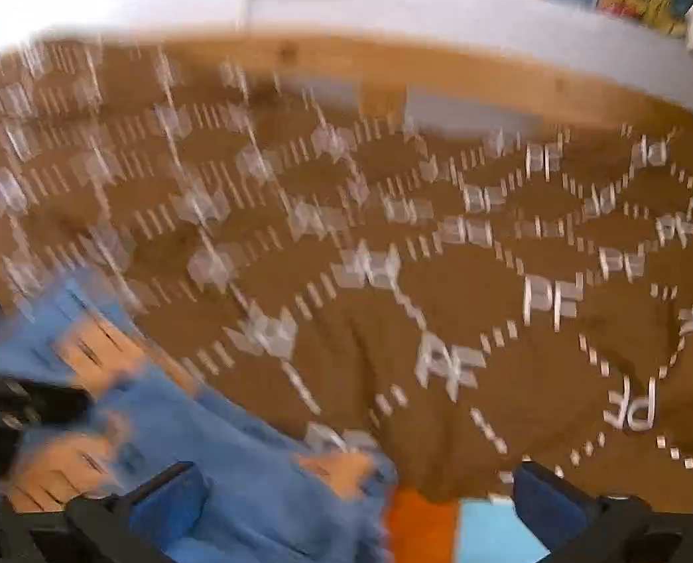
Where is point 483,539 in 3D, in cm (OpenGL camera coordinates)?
(5.3, -9.8, -16.6)

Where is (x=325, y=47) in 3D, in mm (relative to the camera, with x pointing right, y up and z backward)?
(-24, 258, -501)

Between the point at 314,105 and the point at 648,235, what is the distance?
34.4 cm

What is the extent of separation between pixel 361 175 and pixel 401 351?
0.24 m

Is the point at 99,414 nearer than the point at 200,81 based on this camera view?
Yes

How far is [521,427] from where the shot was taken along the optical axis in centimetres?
21.3

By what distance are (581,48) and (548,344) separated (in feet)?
1.39

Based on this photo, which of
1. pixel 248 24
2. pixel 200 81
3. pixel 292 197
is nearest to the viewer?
pixel 292 197

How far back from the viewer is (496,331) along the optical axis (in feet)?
0.81

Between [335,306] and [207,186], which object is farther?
[207,186]

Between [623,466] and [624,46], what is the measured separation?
0.49 m

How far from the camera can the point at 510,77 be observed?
0.46m

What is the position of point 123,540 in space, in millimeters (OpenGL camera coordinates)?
(-38, -42, -69)

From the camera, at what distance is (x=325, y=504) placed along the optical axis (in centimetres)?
14.3

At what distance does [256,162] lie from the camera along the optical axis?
0.44 meters

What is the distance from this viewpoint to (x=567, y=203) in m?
0.38

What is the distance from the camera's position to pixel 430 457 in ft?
0.67

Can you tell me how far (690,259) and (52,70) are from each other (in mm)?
589

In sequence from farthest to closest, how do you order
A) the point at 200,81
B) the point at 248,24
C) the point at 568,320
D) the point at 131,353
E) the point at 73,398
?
the point at 248,24
the point at 200,81
the point at 568,320
the point at 131,353
the point at 73,398

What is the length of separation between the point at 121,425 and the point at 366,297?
13.9 cm

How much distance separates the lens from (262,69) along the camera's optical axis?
0.52 m

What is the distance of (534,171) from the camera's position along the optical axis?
40.9cm

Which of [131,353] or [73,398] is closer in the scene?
[73,398]
